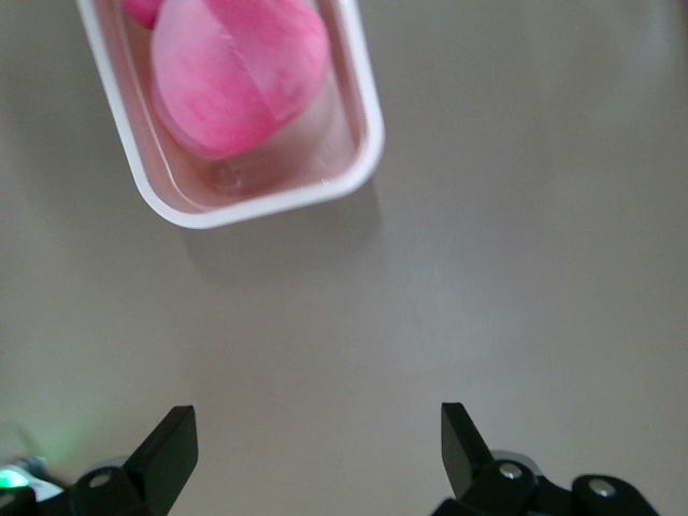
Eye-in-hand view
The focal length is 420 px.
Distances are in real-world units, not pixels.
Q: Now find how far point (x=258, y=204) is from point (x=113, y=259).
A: Approximately 28.3 cm
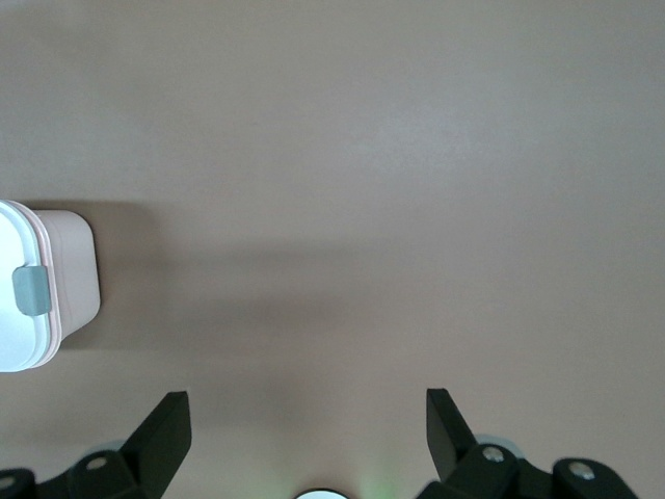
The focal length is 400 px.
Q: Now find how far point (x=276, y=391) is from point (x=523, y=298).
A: Approximately 43.7 cm
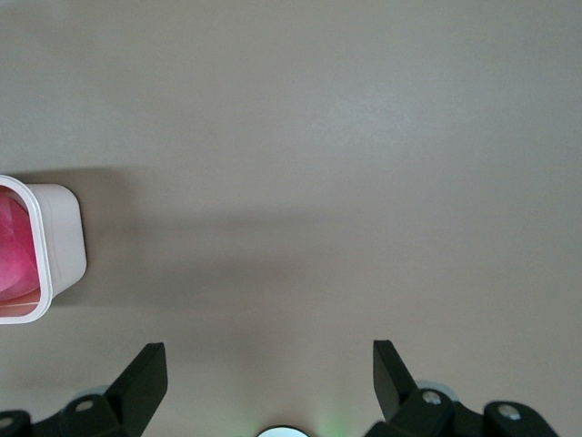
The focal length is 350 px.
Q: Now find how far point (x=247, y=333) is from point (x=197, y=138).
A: Approximately 38.2 cm
